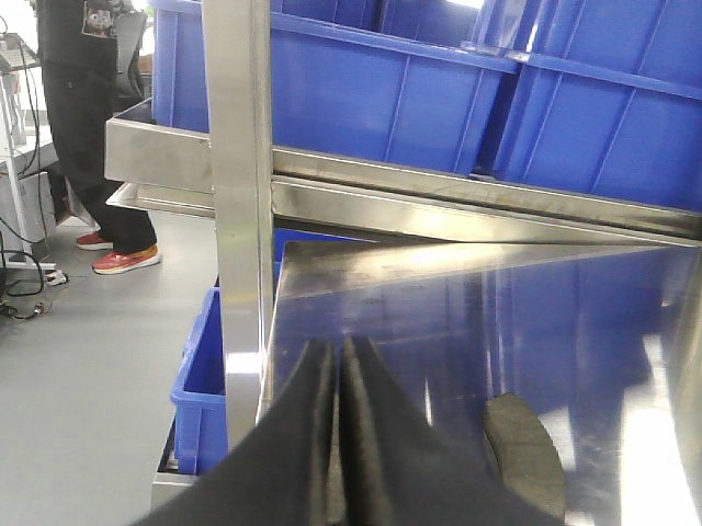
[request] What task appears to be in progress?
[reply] Possibly handling items at a metal workstation
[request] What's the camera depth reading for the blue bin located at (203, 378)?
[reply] about 94.4 centimetres
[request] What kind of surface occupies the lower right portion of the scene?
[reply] It is a shiny, reflective metal surface.
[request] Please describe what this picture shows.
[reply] The picture shows a metal workstation with blue plastic containers on and below it, a dark elongated object on its reflective surface, and a person in dark trousers and red shoes standing in the background.
